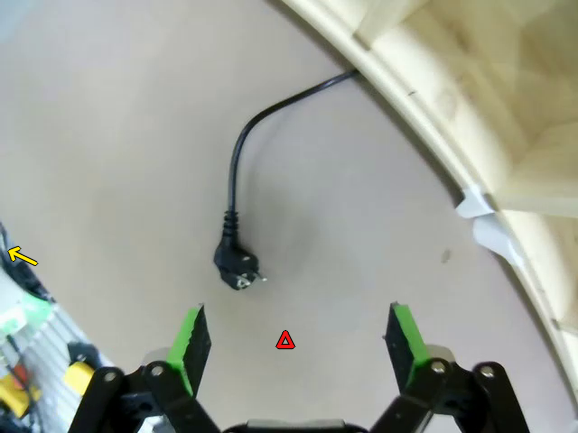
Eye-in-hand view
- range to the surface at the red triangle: 32.6 centimeters.
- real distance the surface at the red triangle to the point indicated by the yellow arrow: 47.3 centimeters.
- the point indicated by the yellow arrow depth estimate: 40.2 centimeters.
